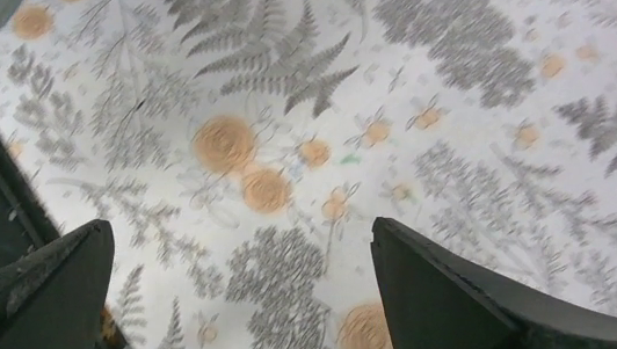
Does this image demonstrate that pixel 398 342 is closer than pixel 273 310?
Yes

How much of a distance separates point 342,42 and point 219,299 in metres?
0.193

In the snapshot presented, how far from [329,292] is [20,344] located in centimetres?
21.8

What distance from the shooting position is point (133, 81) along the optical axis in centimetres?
32.9

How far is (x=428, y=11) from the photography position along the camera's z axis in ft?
1.208

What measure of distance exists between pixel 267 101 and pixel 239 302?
5.14 inches

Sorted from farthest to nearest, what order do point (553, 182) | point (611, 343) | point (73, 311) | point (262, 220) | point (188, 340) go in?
1. point (553, 182)
2. point (262, 220)
3. point (188, 340)
4. point (73, 311)
5. point (611, 343)

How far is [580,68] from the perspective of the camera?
1.176 feet

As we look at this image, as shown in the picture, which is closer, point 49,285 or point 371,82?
point 49,285

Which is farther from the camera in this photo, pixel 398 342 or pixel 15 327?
pixel 398 342

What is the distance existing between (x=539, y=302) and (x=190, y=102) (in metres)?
0.273

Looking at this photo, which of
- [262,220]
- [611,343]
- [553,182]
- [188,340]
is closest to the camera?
[611,343]

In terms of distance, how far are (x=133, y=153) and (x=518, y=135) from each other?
245 mm

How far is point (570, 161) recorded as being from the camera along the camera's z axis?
33.1 cm

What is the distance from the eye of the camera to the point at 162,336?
27.1cm

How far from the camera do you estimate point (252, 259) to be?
291 millimetres

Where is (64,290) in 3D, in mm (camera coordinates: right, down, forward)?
(-53, 25, 103)

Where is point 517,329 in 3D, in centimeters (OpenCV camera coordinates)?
(2.9, 2.2, 7.4)

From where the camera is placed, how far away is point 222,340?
27.4 centimetres

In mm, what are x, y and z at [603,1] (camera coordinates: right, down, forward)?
(207, -123, 382)

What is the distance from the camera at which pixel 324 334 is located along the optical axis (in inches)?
11.01

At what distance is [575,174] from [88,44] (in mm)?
331

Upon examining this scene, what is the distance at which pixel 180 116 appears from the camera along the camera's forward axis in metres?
0.322
